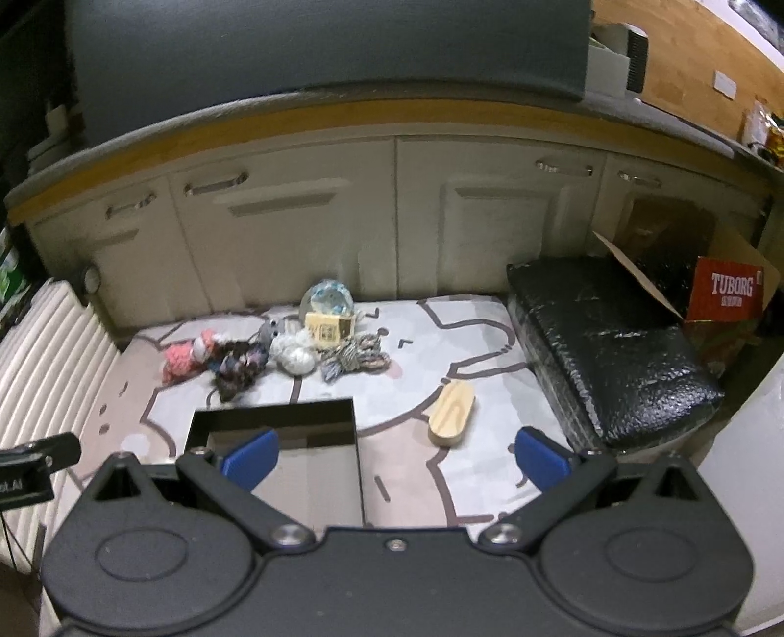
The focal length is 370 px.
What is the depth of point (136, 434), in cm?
42.5
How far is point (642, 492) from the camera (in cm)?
6.2
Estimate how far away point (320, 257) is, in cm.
56.8
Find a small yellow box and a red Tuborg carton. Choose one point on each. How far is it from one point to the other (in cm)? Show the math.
Small yellow box: pixel (328, 330), depth ≈ 53.6 cm
Red Tuborg carton: pixel (660, 226), depth ≈ 56.3 cm
Offset across the image ≈ 65.5 cm
Depth offset = 56.3 - 53.6 = 2.7 cm
Distance = √(offset across the image² + depth offset²) = √(65.5² + 2.7²) = 65.6 cm
